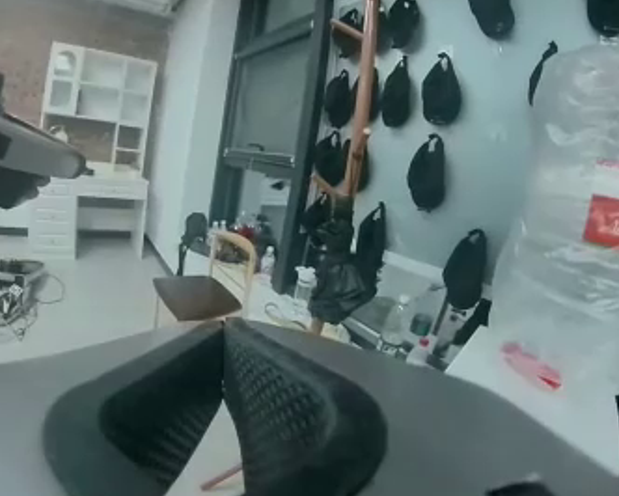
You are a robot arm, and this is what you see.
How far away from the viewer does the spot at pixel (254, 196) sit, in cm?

Maybe 217.0 cm.

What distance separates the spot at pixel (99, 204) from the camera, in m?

Close to 2.301 m.

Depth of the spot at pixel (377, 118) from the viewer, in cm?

119.7 cm, roughly.

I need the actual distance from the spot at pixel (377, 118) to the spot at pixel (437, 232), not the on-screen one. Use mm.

546 mm or so.

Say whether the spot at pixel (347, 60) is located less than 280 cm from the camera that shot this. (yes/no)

yes

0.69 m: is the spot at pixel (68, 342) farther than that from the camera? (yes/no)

yes

